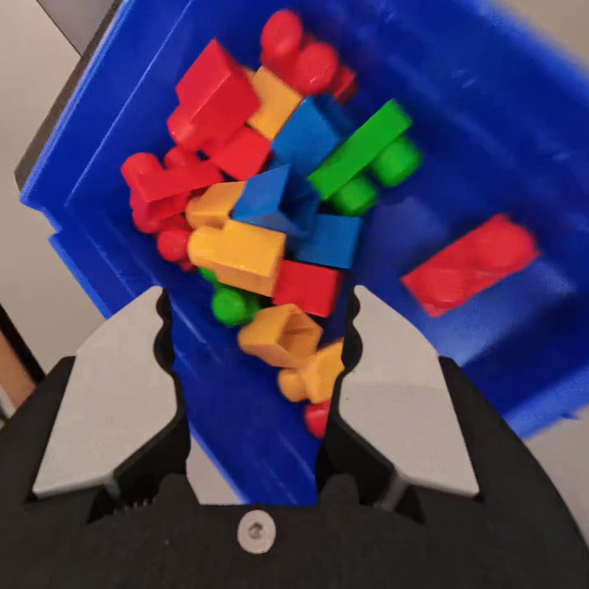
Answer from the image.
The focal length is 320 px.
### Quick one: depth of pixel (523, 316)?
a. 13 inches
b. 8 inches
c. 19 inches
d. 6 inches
b

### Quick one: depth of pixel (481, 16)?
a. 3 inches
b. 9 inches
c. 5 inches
c

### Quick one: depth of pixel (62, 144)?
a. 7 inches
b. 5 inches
a

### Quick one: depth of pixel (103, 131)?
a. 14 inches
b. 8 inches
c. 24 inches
b

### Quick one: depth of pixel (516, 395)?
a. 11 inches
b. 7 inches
b

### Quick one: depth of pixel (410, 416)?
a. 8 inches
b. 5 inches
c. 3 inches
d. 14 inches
c

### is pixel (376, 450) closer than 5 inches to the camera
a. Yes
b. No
a

